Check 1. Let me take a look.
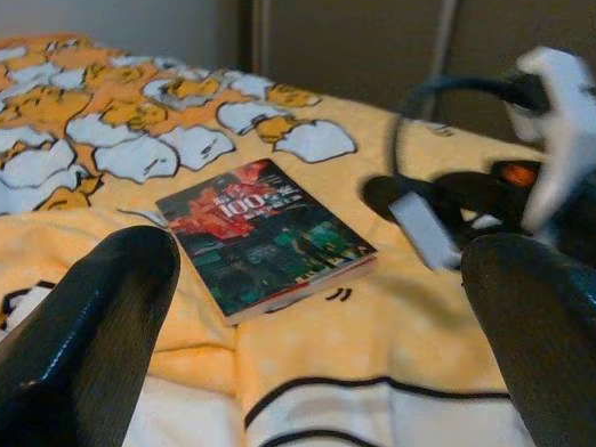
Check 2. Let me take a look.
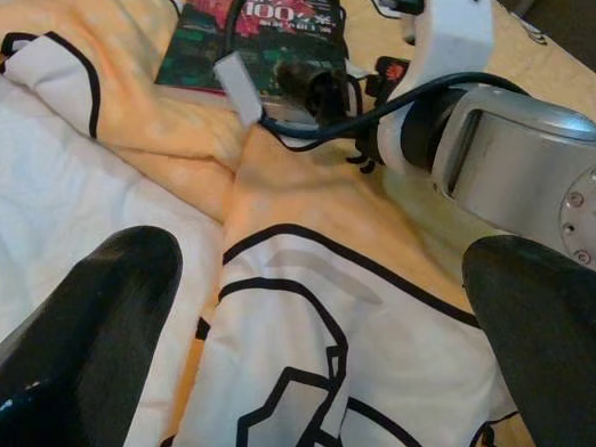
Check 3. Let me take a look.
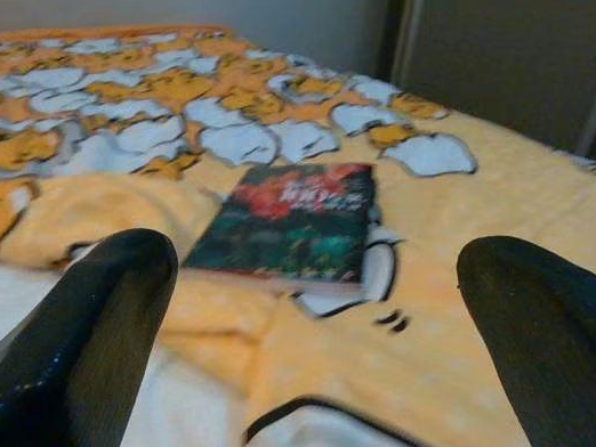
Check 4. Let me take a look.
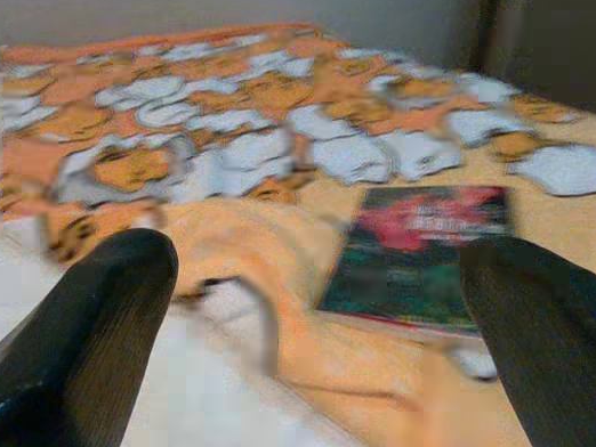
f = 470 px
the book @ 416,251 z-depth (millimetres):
387
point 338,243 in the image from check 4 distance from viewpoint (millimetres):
410
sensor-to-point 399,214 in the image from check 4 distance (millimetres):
441
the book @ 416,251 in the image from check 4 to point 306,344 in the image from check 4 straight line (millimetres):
134
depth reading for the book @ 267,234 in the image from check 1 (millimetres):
419
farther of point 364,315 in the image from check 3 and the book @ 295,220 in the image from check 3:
book @ 295,220 in the image from check 3
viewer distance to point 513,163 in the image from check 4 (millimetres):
551
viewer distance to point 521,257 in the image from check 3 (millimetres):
87
